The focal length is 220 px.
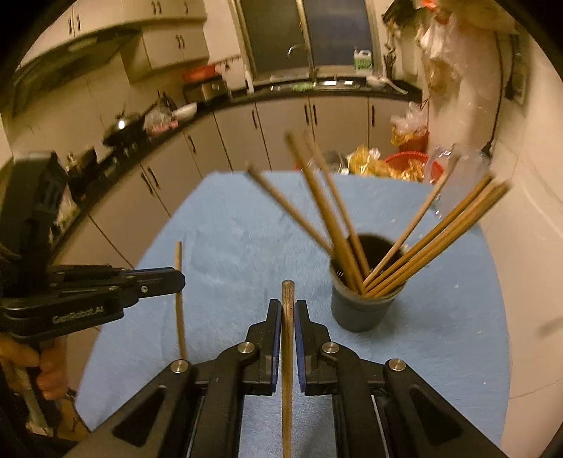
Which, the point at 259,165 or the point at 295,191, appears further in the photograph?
the point at 259,165

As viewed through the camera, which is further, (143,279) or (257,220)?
(257,220)

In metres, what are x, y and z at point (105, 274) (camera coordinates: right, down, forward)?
(-0.147, 0.021, 0.130)

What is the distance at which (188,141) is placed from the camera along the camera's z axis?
1144 mm

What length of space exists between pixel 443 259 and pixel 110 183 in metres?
1.188

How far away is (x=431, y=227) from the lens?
33.1 centimetres

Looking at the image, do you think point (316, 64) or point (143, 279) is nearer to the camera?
point (143, 279)

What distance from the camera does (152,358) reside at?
250mm

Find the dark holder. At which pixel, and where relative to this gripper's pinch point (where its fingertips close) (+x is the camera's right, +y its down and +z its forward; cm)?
(362, 310), offset (7.4, 2.4, 6.5)

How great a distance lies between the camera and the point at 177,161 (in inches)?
43.57

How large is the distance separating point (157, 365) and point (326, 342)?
0.289m

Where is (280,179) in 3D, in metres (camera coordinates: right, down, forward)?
(-0.010, -0.162, 0.492)

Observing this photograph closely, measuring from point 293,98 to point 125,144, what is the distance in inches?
41.82

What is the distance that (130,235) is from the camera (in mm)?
885

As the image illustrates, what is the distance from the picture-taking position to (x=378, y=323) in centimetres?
24.2

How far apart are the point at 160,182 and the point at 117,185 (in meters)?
0.292

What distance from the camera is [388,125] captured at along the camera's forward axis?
1.057m

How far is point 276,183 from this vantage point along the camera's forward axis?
483 mm
